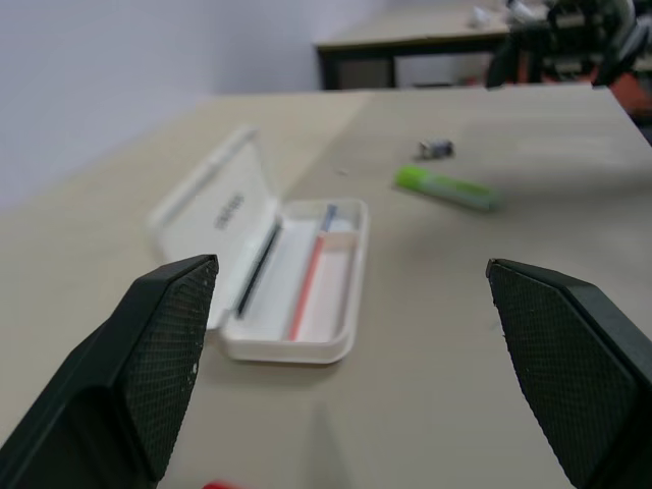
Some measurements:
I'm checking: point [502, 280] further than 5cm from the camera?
yes
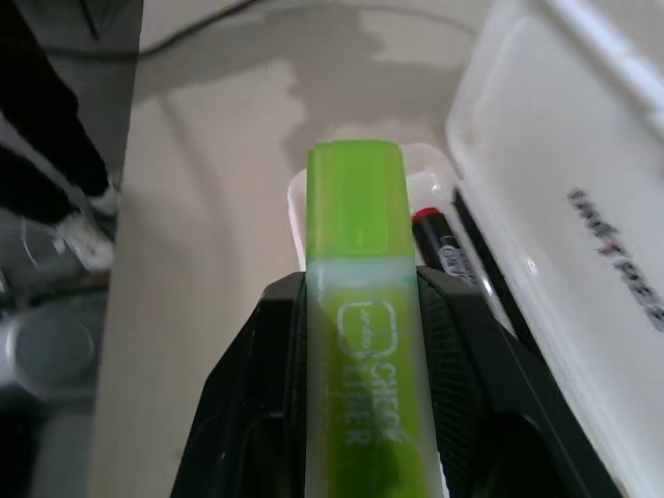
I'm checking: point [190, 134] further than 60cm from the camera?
no
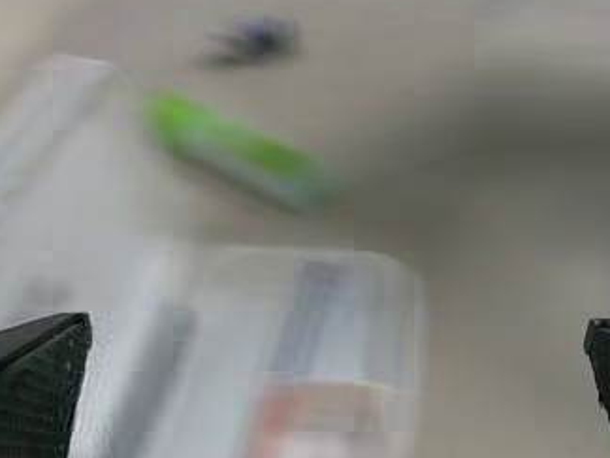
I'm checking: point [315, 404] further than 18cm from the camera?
yes
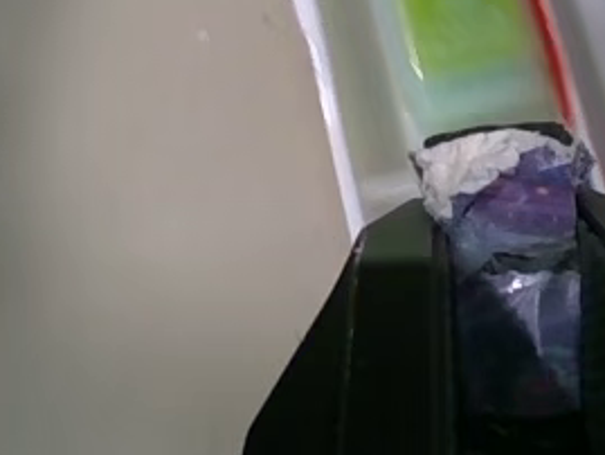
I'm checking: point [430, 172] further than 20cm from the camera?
no
